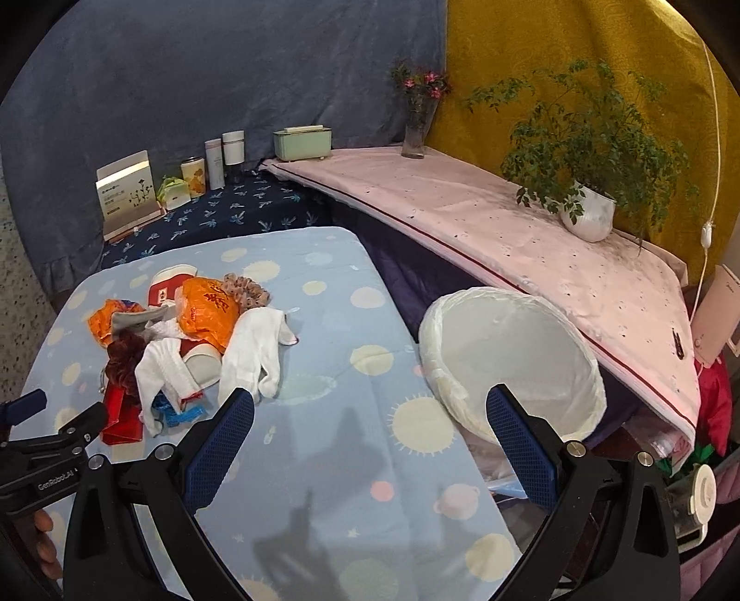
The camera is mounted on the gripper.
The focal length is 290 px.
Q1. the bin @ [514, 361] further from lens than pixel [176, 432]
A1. Yep

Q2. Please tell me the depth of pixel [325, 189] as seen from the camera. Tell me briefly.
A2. 69.5 cm.

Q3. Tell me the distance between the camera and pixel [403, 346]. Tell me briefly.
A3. Depth: 32.9 cm.

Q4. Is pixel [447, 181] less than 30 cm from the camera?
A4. Nope

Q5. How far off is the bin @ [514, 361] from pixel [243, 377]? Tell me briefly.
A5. approx 40.7 cm

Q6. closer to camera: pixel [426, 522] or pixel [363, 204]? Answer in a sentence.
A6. Pixel [426, 522] is nearer.

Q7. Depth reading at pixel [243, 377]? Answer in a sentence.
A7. Its depth is about 25.5 cm.

